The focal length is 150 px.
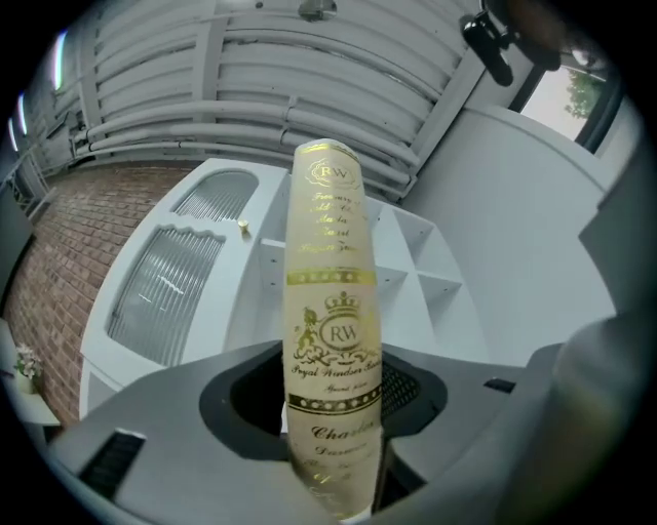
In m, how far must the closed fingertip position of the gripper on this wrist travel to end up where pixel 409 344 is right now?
0.343

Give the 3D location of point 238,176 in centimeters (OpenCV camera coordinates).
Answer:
(-27.7, -26.3, 39.9)

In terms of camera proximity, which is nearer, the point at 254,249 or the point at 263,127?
the point at 254,249

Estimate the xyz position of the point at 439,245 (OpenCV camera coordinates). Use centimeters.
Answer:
(49.2, -7.7, 60.4)

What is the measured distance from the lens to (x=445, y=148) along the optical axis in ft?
3.010

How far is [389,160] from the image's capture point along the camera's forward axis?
125.8cm

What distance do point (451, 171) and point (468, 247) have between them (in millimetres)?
608

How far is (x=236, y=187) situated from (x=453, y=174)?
1330mm

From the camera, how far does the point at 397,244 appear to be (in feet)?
1.556

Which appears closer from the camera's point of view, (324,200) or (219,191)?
(324,200)

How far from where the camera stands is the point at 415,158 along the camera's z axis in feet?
3.022

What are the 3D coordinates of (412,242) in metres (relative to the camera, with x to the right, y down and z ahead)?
(0.421, -0.103, 0.731)

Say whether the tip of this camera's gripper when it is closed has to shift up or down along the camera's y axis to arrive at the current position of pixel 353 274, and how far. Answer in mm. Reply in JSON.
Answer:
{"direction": "up", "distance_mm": 48}

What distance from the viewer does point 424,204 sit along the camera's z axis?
112.7 centimetres

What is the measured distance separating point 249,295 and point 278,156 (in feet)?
3.481

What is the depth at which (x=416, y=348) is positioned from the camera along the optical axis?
320 millimetres

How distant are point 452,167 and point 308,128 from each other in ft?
3.530

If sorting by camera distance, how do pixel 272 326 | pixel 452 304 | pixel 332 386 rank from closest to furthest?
1. pixel 332 386
2. pixel 272 326
3. pixel 452 304

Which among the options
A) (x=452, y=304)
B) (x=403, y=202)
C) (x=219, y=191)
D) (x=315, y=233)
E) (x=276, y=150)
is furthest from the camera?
(x=403, y=202)

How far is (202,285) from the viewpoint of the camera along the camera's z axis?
0.217 m

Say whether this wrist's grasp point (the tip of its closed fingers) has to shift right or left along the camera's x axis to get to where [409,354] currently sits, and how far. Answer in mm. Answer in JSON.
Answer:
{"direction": "right", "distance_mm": 36}

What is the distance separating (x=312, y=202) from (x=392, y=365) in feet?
0.326

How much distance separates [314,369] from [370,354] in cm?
2.9

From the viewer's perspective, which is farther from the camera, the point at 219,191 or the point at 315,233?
the point at 219,191

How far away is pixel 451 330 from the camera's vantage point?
0.467m

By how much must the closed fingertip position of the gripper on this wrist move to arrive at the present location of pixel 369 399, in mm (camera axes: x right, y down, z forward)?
(12, 17, -47)

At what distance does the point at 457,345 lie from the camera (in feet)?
1.398
